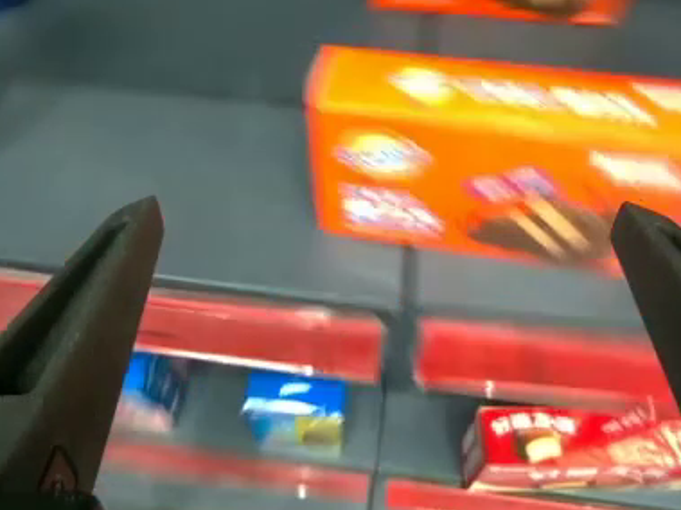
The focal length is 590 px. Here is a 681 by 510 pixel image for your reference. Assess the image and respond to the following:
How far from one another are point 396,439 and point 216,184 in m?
0.428

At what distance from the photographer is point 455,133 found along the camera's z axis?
25.9 centimetres

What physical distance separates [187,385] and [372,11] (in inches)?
19.03

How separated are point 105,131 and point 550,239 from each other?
0.282 m

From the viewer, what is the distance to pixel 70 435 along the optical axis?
3.21 inches

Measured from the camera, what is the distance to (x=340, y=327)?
12.66 inches

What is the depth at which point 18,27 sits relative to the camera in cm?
42.3

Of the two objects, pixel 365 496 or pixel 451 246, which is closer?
pixel 451 246

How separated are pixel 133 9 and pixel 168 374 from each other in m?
0.378

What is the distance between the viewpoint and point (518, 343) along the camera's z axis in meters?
0.309

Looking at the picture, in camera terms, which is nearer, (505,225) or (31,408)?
(31,408)

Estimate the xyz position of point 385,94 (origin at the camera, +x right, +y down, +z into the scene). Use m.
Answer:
(0.021, -0.073, 0.262)

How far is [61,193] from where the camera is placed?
35.7cm

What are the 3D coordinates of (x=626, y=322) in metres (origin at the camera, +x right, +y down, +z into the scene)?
(0.152, 0.036, 0.310)

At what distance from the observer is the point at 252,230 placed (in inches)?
13.49

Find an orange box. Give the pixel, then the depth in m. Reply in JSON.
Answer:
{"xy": [514, 148], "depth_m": 0.258}

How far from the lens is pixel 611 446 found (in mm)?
566

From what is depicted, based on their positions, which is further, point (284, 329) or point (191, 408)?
point (191, 408)
